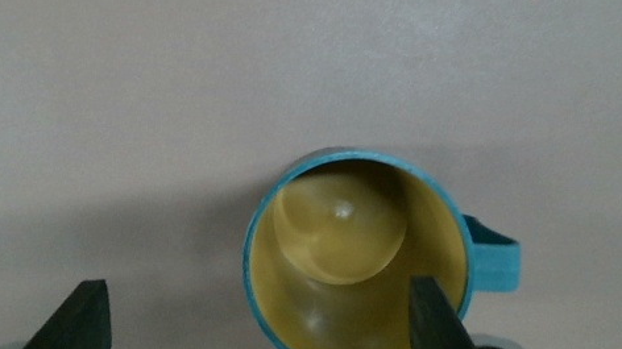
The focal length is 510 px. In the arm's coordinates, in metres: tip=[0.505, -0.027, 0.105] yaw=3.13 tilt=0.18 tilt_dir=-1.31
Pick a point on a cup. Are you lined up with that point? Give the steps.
Cup: at (352, 282)
Going straight down, the gripper lands at: (280, 226)
Gap right in the image ≈ 0.037 m
Gap up in the image ≈ -0.030 m
Image right, in the arm's axes = (cos(yaw), sin(yaw)) = (cos(3.13), sin(3.13)) = (-1.000, 0.012)
Image up, in the arm's axes = (-sin(yaw), cos(yaw)) = (-0.012, -1.000)
Move = gap right × image right + gap up × image up = 0.037 × (-1.000, 0.012) + (-0.030) × (-0.012, -1.000) = (-0.037, 0.030) m
Goal = tip + move = (0.505, -0.027) + (-0.037, 0.030) = (0.468, 0.003) m
Distance to move = √((-0.037)² + 0.030²) = 0.048 m
Lined up (within 0.02 m)? 0.048 ≥ 0.02, so no
